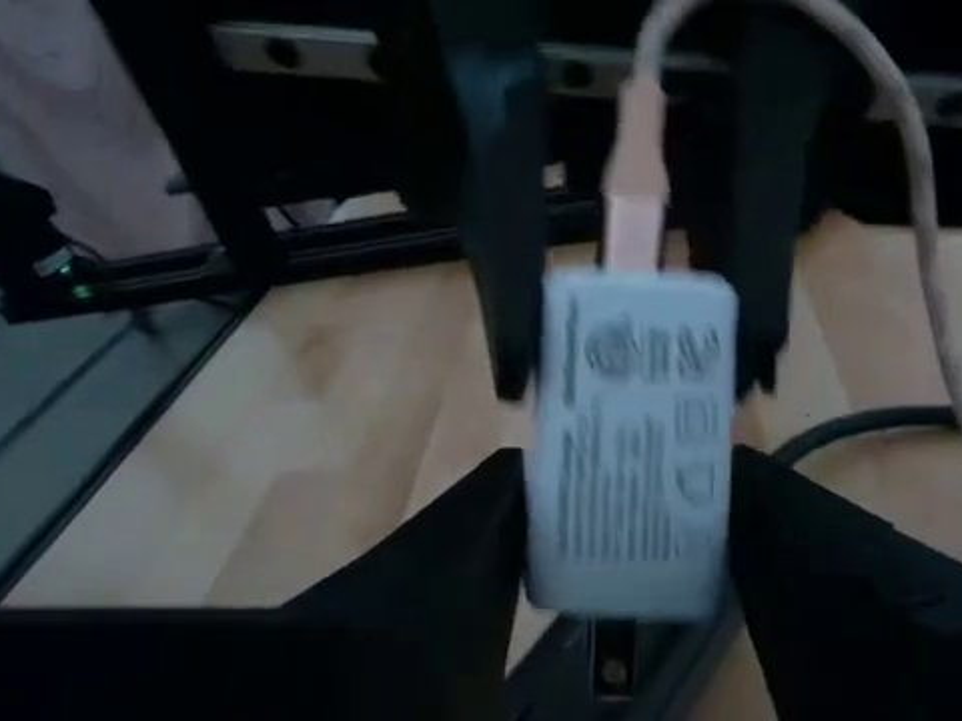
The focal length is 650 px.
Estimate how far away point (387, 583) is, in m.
0.062
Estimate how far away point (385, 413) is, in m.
0.370
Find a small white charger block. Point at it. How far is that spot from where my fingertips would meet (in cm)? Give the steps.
Where the fingertips would meet: pixel (622, 474), depth ≈ 10.9 cm
Small white charger block: pixel (636, 391), depth ≈ 8.6 cm
Forward = object depth - fingertip depth = 8.6 - 10.9 = -2.3 cm
Right of the fingertips ≈ 0.0 cm
Down from the fingertips ≈ -1.5 cm
Straight-line distance = sqrt(forward^2 + right^2 + down^2) = sqrt((-2.3)^2 + 0.0^2 + (-1.5)^2) = 2.7 cm
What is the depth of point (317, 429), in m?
0.371
